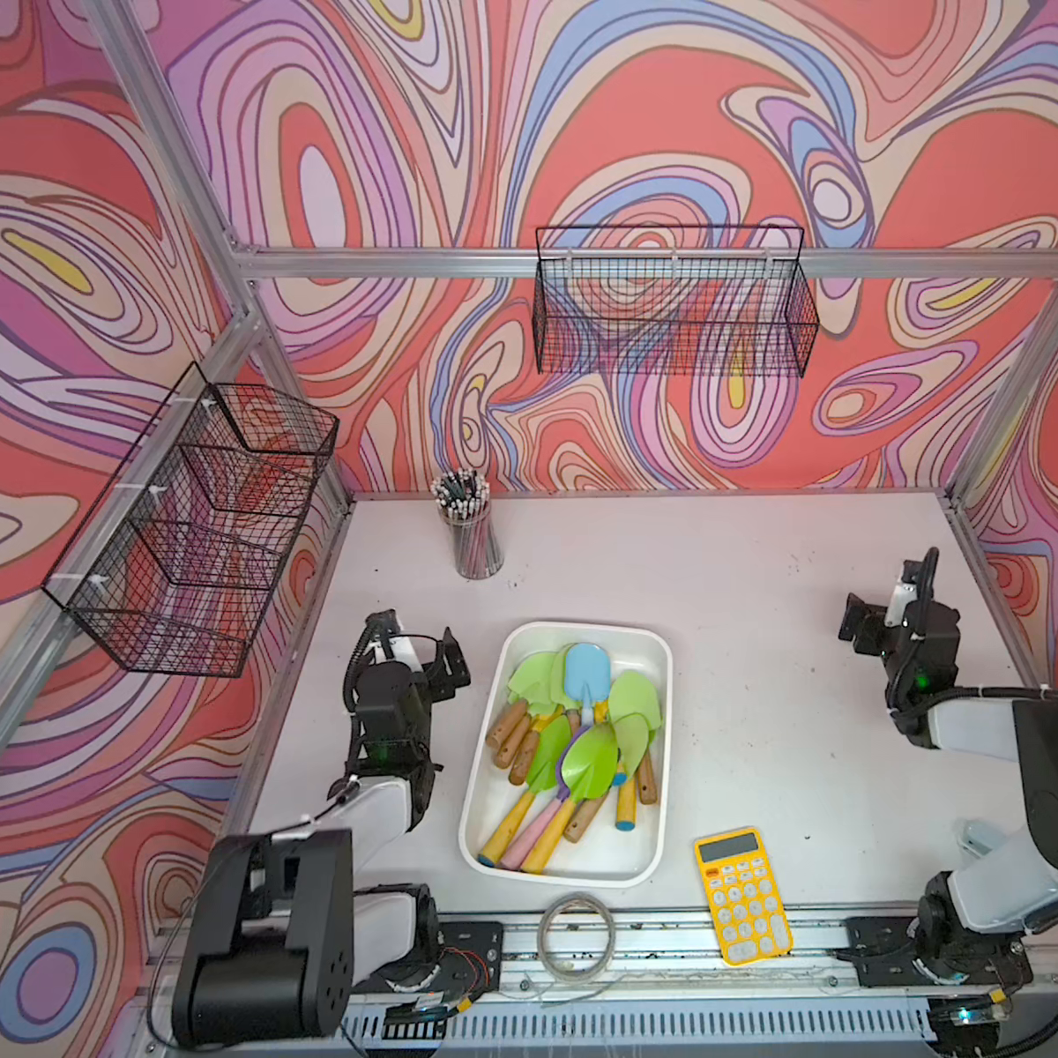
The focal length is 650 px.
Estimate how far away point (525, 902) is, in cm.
79.0
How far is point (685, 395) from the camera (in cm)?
111.1
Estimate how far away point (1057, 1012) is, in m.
0.71
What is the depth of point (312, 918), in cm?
42.9
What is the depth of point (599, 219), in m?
0.89
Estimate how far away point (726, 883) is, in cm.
78.8
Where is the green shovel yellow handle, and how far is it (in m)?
(588, 767), 0.850 m
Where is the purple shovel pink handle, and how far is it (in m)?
(517, 854), 0.800 m
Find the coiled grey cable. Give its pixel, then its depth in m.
(546, 912), 0.765 m
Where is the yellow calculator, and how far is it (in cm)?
(749, 920), 77.1 cm
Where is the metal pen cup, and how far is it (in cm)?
(462, 495), 97.3 cm
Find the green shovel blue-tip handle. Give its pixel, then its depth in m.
(632, 740), 0.900 m
